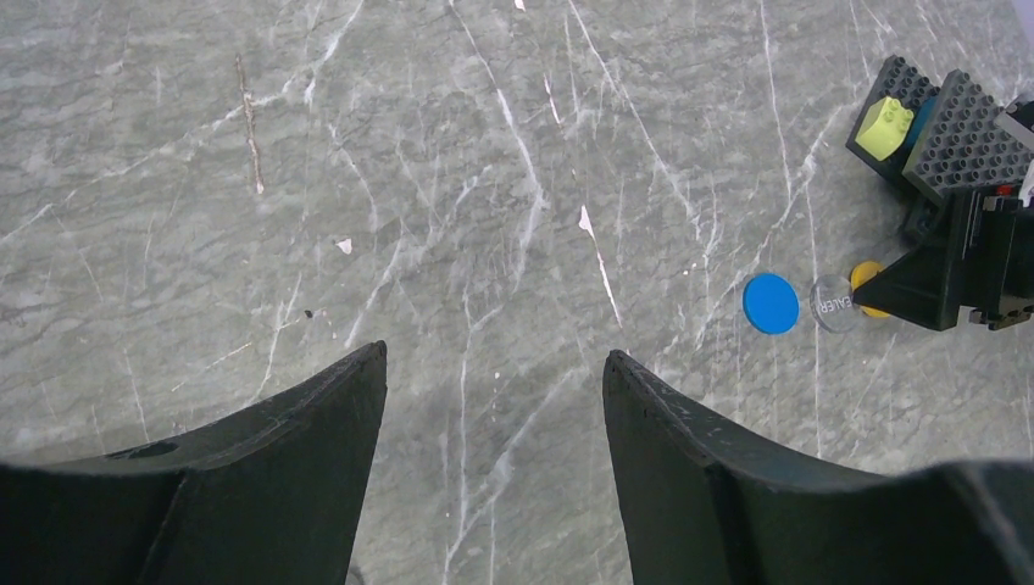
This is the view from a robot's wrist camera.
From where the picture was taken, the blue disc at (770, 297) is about 0.429 meters away.
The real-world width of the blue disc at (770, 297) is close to 0.052 meters.
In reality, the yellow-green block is 0.050 meters wide.
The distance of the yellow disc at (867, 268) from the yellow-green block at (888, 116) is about 0.141 meters.
